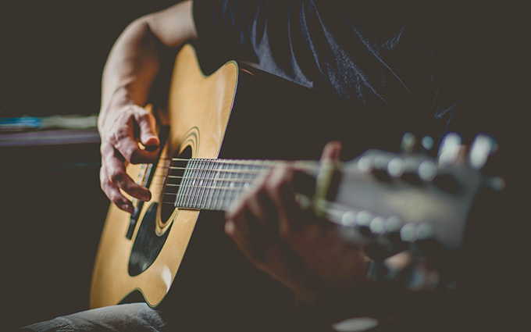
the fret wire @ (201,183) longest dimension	2in
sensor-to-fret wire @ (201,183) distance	21in
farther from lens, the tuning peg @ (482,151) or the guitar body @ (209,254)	the guitar body
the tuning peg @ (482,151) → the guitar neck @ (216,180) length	11in
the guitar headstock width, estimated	3in
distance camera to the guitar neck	20in
